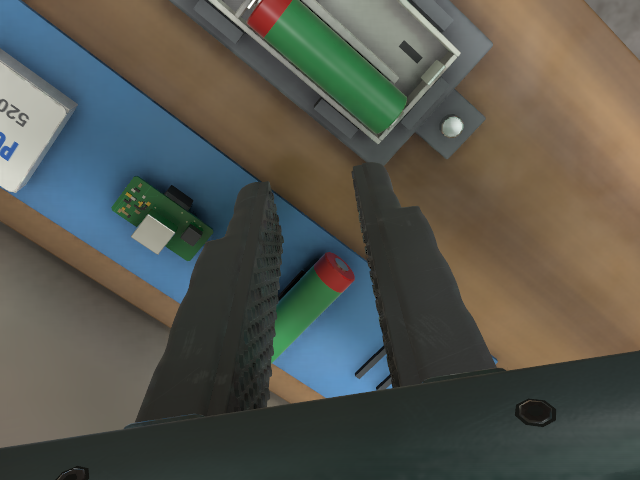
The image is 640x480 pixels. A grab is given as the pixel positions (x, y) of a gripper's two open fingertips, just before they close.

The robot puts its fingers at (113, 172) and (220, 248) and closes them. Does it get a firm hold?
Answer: Yes

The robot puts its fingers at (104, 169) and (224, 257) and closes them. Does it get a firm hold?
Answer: Yes

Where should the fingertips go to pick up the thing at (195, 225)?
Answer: [[137, 251], [197, 176]]

